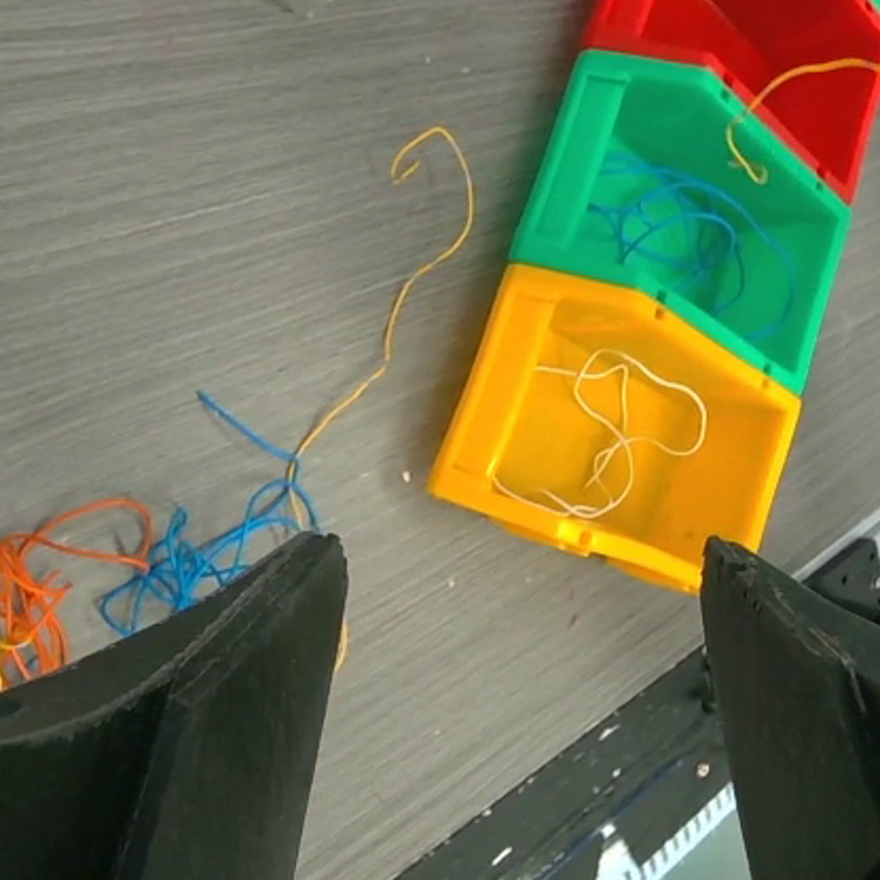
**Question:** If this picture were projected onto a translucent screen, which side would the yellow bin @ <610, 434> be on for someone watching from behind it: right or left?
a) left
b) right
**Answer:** a

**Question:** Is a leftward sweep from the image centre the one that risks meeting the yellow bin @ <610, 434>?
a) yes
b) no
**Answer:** b

